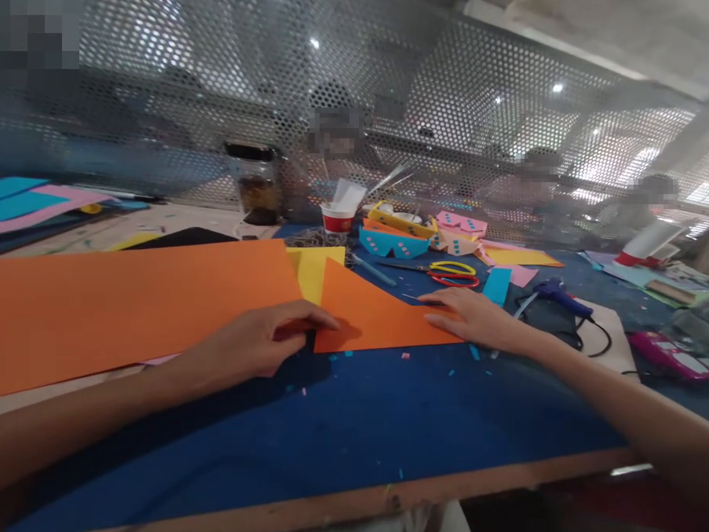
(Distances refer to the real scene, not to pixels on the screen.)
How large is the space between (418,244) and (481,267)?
16.2cm

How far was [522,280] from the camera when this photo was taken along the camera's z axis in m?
0.45

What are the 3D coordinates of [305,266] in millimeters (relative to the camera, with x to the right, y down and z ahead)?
(-72, 2, 427)

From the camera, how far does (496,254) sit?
1.807ft

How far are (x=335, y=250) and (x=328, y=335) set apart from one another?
20.5 centimetres

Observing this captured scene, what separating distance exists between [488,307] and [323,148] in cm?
97.1

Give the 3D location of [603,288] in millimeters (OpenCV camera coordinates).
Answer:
(582, 74, 449)

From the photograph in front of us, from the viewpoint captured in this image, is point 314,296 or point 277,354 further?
point 314,296

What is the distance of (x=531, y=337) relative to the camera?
9.08 inches

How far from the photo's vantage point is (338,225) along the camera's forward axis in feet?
1.78

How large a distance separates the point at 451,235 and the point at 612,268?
53.2cm

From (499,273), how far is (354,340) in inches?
14.10

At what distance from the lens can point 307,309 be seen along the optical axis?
0.28 meters

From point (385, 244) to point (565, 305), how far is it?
1.234 ft

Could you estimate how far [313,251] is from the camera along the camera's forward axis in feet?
1.50

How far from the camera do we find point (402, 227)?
0.51 m

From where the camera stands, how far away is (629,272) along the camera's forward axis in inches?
20.78

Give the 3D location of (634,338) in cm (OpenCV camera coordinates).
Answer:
(44.5, 15.9, 29.2)

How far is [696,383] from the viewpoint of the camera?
0.22m
